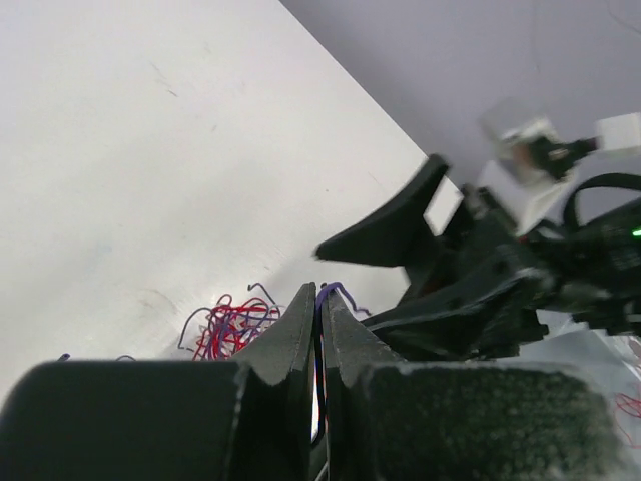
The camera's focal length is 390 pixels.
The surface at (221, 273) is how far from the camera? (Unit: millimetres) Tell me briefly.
From the viewpoint of this photo, the surface at (221, 273) is 452 millimetres away.

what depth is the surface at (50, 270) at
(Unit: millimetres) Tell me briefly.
Measured from the camera, the surface at (50, 270) is 374 millimetres away.

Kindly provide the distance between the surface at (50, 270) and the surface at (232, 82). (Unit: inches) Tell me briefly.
Measured in 3D, the distance from the surface at (50, 270) to the surface at (232, 82) is 13.4 inches.

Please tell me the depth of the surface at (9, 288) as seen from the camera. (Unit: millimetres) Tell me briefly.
Looking through the camera, the surface at (9, 288) is about 354 millimetres away.

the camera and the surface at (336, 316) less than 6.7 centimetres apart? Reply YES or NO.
NO

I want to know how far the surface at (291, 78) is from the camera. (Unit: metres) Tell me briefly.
From the viewpoint of this photo, the surface at (291, 78) is 0.612 metres away.

